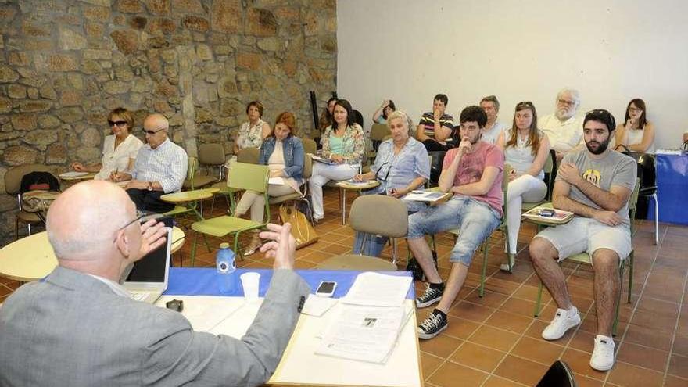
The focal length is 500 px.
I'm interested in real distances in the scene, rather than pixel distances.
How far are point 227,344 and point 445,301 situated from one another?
2.08m

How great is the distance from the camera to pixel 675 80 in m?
5.48

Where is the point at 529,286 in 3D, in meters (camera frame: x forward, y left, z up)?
(3.63, -1.34, -0.67)

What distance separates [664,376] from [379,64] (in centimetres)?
613

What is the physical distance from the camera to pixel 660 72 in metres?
5.55

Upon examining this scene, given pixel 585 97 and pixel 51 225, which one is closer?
pixel 51 225

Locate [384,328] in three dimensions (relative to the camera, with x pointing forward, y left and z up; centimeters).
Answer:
(158, -13, -42)

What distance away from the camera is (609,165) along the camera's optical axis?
9.83 ft

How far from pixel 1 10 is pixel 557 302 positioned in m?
5.20

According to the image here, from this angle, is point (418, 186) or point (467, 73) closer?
point (418, 186)

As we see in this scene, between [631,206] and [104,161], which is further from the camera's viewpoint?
[104,161]

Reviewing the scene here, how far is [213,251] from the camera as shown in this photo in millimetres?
4543

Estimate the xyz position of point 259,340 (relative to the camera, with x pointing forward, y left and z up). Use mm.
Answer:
(1183, 199, -345)

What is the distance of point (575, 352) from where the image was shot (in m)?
2.73

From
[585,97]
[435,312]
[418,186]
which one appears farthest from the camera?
[585,97]

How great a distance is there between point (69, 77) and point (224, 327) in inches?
178

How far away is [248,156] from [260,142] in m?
0.53

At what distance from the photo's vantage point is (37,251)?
2467 millimetres

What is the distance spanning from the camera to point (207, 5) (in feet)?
20.5

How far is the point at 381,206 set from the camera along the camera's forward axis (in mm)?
3000

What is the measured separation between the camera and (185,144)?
6211 mm

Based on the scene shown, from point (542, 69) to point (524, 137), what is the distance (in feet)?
7.81

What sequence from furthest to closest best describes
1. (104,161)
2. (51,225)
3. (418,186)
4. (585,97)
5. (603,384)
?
(585,97) → (104,161) → (418,186) → (603,384) → (51,225)
